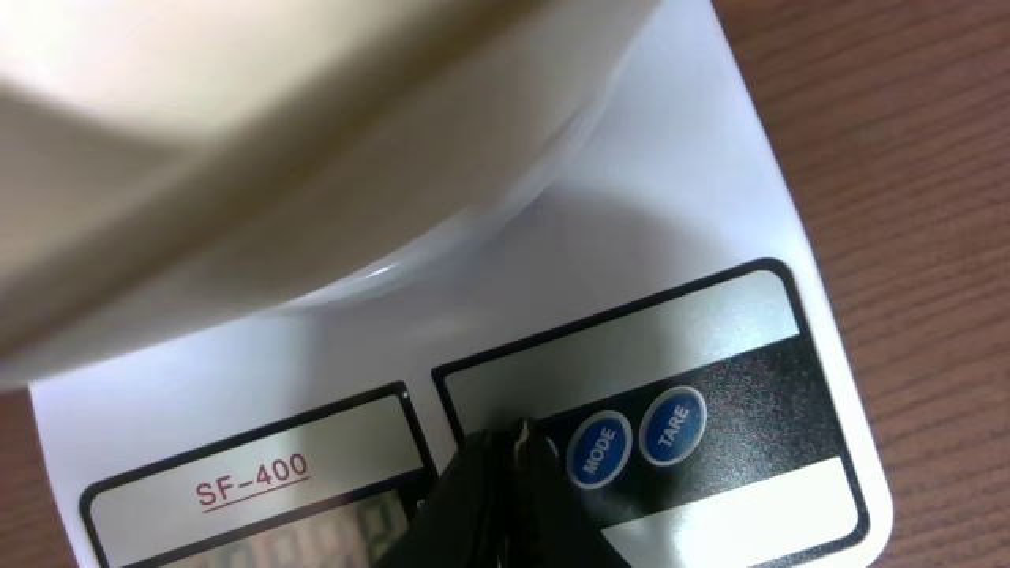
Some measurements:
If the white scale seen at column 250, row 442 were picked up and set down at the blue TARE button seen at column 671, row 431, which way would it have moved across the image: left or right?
Right.

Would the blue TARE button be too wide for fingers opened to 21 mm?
No.

